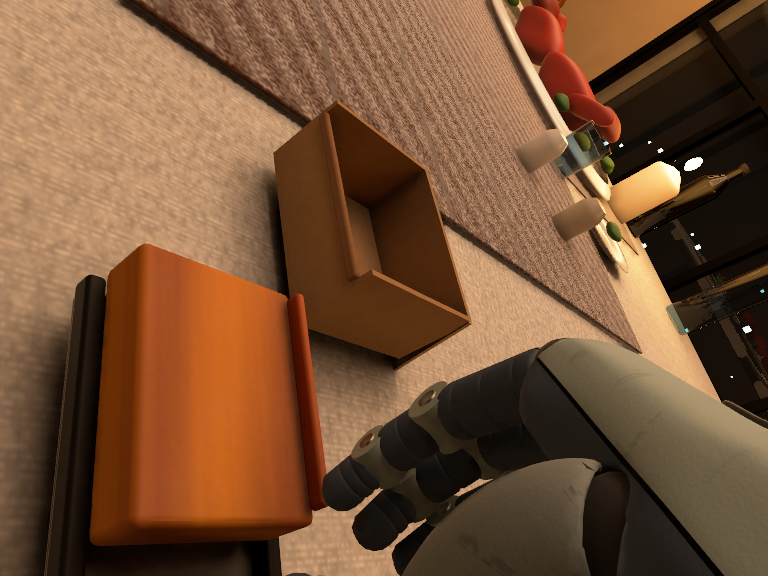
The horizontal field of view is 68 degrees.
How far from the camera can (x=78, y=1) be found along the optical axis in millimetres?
297

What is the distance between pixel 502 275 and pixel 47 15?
475 mm

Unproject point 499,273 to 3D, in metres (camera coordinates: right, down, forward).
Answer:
(0.126, -0.016, 0.626)

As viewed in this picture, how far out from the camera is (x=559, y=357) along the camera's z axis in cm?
11.0

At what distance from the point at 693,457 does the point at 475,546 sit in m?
0.030

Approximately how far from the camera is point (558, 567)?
0.233ft

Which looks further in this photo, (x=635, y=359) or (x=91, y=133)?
(x=91, y=133)

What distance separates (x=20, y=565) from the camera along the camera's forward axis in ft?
0.549

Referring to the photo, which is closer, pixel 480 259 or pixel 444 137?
pixel 480 259

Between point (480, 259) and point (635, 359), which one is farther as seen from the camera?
point (480, 259)

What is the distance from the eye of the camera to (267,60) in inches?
16.27

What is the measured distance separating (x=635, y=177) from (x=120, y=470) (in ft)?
5.568

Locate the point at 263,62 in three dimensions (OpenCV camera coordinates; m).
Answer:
(-0.086, -0.160, 0.407)

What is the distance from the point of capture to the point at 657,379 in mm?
91

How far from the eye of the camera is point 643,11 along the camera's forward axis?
3.791 m

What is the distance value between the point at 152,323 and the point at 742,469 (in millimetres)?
158

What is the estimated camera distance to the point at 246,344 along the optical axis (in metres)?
0.202

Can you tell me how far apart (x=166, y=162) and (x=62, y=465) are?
17.4 centimetres

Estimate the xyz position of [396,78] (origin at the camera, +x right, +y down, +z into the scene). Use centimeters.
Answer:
(1.4, -23.1, 63.0)

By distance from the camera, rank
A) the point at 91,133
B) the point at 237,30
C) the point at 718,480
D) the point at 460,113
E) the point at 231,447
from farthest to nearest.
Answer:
the point at 460,113 → the point at 237,30 → the point at 91,133 → the point at 231,447 → the point at 718,480

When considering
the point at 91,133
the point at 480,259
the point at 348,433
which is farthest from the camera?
the point at 480,259

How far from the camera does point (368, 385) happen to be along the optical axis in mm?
342

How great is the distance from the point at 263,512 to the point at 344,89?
405 millimetres
